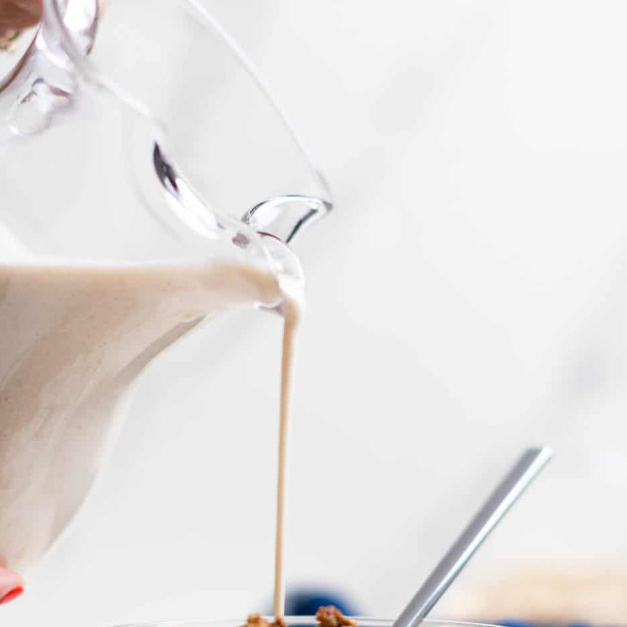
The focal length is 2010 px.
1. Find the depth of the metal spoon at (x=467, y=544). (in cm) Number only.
68.7
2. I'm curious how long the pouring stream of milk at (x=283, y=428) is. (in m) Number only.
0.107
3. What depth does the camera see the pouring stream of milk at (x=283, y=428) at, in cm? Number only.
66.8
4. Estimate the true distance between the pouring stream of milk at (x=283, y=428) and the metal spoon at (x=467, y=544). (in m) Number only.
0.076
